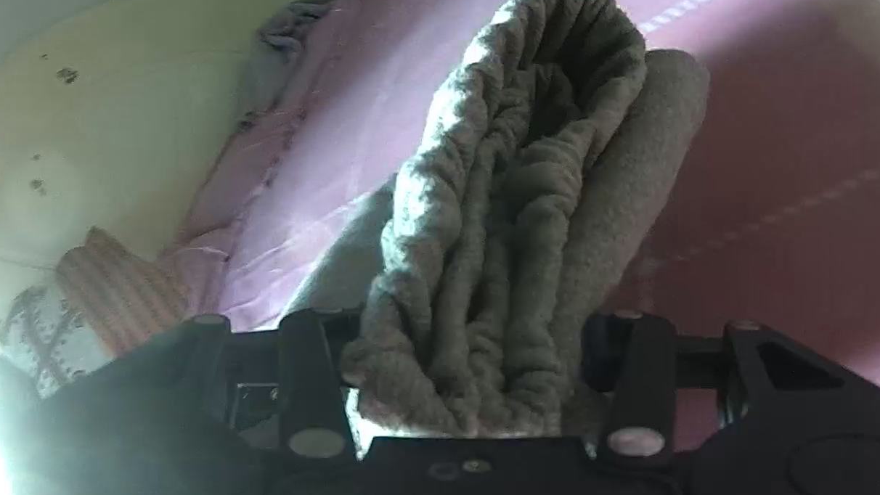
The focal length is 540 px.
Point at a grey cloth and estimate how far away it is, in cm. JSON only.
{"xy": [538, 177], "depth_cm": 12.9}
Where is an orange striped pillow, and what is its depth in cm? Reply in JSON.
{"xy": [127, 298], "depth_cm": 74.0}
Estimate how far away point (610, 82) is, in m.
0.146
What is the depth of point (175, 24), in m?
1.315
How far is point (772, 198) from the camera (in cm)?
18.6
